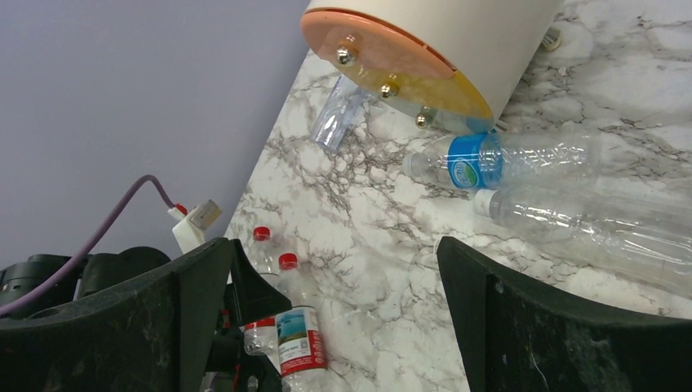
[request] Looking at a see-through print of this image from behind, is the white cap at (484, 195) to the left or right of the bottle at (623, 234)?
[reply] right
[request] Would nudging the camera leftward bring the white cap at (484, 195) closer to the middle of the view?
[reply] no
